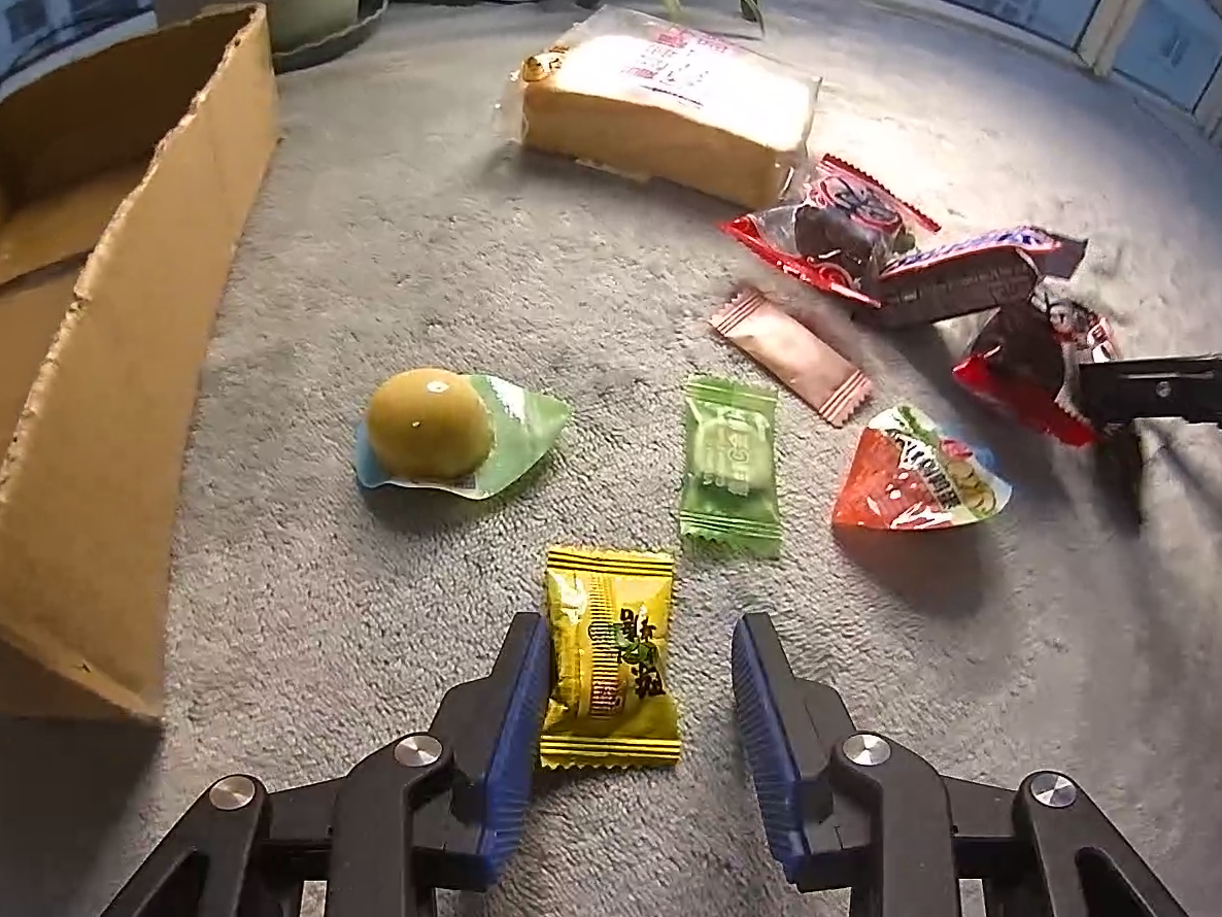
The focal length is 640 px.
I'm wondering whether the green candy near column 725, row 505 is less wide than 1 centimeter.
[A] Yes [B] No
B

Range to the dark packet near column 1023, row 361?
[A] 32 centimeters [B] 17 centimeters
B

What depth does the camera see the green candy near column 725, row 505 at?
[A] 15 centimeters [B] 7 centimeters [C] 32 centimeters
A

